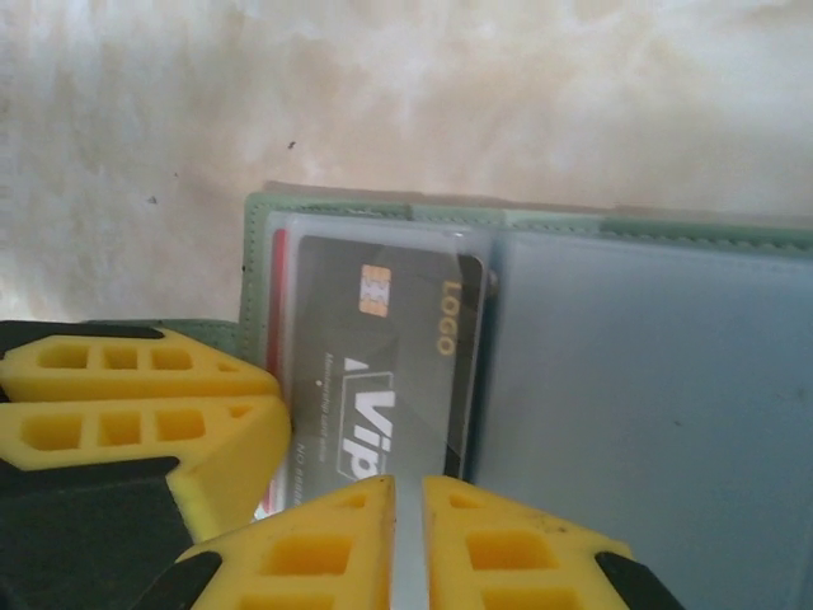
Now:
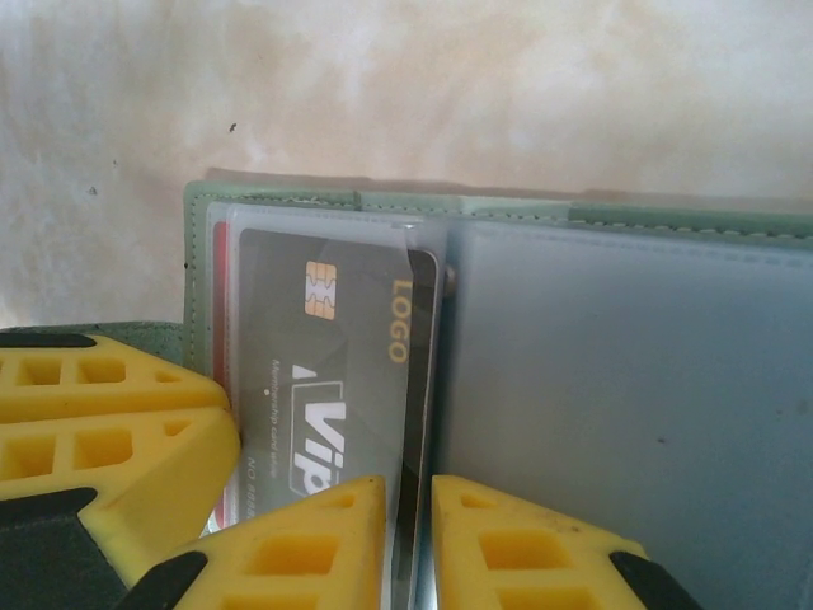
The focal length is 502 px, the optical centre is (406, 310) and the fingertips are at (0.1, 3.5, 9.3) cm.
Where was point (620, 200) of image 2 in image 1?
[646, 215]
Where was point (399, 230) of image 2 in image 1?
[450, 238]
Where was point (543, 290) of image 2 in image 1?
[578, 290]
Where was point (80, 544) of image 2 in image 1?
[165, 505]
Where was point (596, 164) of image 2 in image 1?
[625, 182]
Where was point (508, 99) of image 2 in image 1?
[547, 125]
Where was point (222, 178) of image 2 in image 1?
[280, 190]
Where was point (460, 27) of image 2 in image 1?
[505, 63]
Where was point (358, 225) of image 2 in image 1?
[412, 233]
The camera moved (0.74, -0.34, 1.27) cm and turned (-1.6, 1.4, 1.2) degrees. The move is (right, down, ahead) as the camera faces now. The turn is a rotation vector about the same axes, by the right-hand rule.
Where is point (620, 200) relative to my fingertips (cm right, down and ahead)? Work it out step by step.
Match in image 1: (646, 215)
Lens distortion: small, but the point shifts too little to triangulate reliably
Estimated depth ~ 7.9 cm
Right of the camera = (x - centre x) * depth / focal length = (620 - 406) * 7.9 / 502 = 3.4 cm
Down from the camera = (y - centre y) * depth / focal length = (200 - 310) * 7.9 / 502 = -1.7 cm
From the fingertips = (right, down, depth) - fingertips = (3.4, -1.7, 7.9) - (0.1, 3.5, 9.3) = (3.3, -5.2, -1.4) cm
Would closing now pinch that exact spot? no
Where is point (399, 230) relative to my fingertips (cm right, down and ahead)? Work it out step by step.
Match in image 1: (450, 238)
Lens distortion: small
With the camera's turn undone = (450, 238) rotated by (1.6, -1.4, -1.2) degrees = (436, 223)
Parallax in x = 436 - 399 = 37 px
Pixels from centre = 436 - 406 = 30 px
Depth = (focal length * move right - pixels from centre * move ahead) / parallax = (502 * 0.74 - 30 * 1.27) / 37 = (371.48 - 38.1) / 37 = 333.38 / 37 = 9.0 cm
Right of the camera = (x - centre x) * depth / focal length = (399 - 406) * 9.0 / 502 = -0.1 cm
Down from the camera = (y - centre y) * depth / focal length = (230 - 310) * 9.0 / 502 = -1.4 cm
From the fingertips = (right, down, depth) - fingertips = (-0.1, -1.4, 9.0) - (0.1, 3.5, 9.3) = (-0.2, -4.9, -0.3) cm
Would closing now pinch that exact spot? no
